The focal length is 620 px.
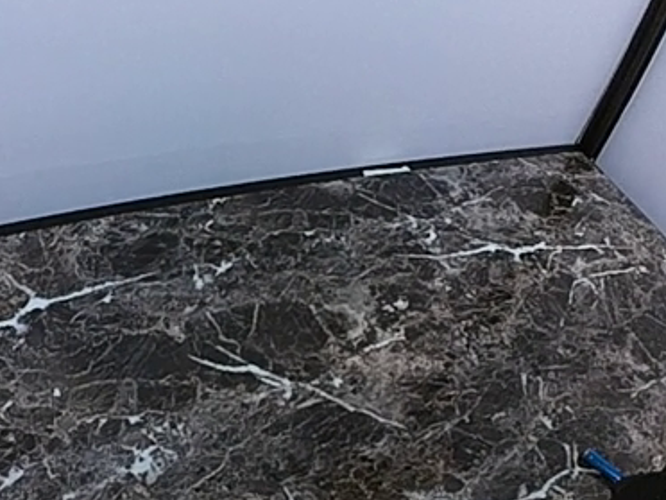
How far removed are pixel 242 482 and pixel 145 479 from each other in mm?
65

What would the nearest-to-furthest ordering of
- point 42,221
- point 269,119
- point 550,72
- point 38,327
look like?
point 38,327, point 42,221, point 269,119, point 550,72

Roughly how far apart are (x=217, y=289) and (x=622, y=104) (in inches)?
27.01

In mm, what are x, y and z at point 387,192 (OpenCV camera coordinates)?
(58, -61, 656)

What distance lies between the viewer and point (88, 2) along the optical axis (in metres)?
0.421

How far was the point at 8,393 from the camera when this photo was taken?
0.384 meters

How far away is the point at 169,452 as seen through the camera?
1.274 ft

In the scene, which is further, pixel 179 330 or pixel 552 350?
pixel 552 350

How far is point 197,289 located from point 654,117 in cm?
70.5

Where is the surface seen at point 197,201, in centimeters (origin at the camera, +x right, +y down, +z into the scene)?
(-12.8, -4.6, 57.3)

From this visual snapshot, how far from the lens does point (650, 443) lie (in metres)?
0.491

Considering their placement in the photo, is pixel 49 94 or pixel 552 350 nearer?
pixel 49 94

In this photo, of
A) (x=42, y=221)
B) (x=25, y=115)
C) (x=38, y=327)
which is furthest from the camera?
(x=42, y=221)

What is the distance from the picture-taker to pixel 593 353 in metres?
0.556

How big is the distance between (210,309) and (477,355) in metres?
0.230

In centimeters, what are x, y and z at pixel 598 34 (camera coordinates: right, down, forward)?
(36.0, -28.9, 74.4)

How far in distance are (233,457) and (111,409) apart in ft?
0.301

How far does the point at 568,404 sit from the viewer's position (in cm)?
50.2

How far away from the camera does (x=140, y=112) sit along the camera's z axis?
0.515 metres

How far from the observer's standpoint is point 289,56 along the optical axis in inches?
21.78

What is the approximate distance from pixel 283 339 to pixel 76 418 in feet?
0.566

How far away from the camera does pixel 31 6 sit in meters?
0.399

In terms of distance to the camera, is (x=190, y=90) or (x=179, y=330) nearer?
(x=179, y=330)
